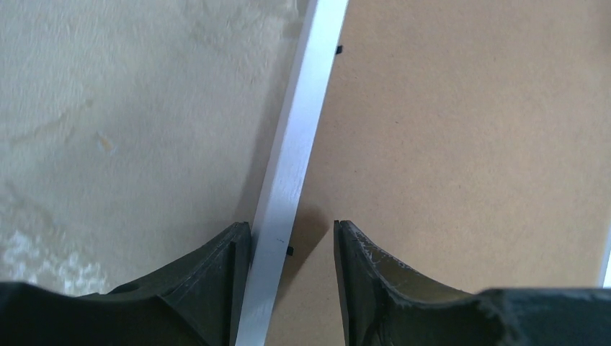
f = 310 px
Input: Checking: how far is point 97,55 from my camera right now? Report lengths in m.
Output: around 0.120 metres
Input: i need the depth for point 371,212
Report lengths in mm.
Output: around 171 millimetres
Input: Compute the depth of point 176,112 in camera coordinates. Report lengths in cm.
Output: around 13.4 centimetres
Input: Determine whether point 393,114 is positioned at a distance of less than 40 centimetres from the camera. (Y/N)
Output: Y
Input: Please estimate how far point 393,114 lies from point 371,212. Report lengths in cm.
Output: around 5.6 centimetres
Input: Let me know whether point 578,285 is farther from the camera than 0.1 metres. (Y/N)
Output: Y
